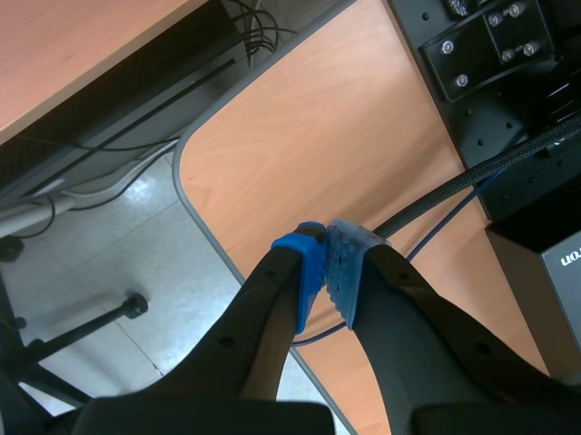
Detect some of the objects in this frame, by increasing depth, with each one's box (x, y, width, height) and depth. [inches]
black box: [487, 177, 94, 206]; 11.5 in
black metal plate: [421, 0, 134, 101]; 11.8 in
black cable: [373, 114, 208, 125]; 11.8 in
wooden desk: [0, 0, 206, 144]; 11.9 in
wooden desk: [176, 0, 369, 434]; 12.7 in
black metal plate: [389, 0, 192, 221]; 12.8 in
black cable: [406, 172, 95, 90]; 13.3 in
blue cable: [292, 172, 208, 175]; 13.3 in
black cable: [291, 322, 55, 25]; 14.4 in
black chair base: [0, 276, 148, 157]; 36.3 in

